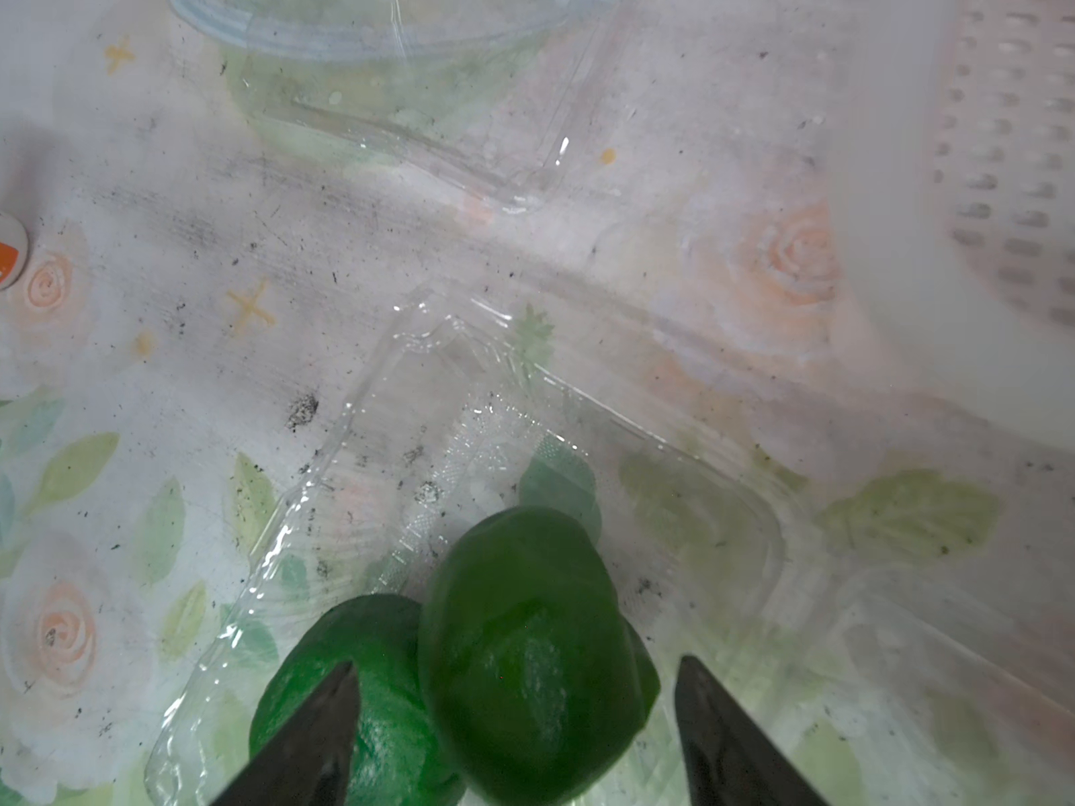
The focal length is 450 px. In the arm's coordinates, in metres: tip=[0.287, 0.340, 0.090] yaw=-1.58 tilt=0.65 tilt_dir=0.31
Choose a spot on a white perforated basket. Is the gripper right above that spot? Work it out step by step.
White perforated basket: at (1002, 169)
Where the gripper would land: (521, 669)
Error right in the image ≈ 0.149 m
Error up in the image ≈ 0.136 m
Image right, in the arm's axes = (cos(yaw), sin(yaw)) = (cos(-1.58), sin(-1.58)) = (-0.009, -1.000)
Image up, in the arm's axes = (-sin(yaw), cos(yaw)) = (1.000, -0.009)
Move = error right · image right + error up · image up = 0.149 · (-0.009, -1.000) + 0.136 · (1.000, -0.009) = (0.135, -0.150) m
Goal = tip + move = (0.287, 0.340) + (0.135, -0.150) = (0.422, 0.190) m
Distance to move = √(0.135² + (-0.150)²) = 0.202 m
Lined up (within 0.02 m)? 0.202 ≥ 0.02, so no
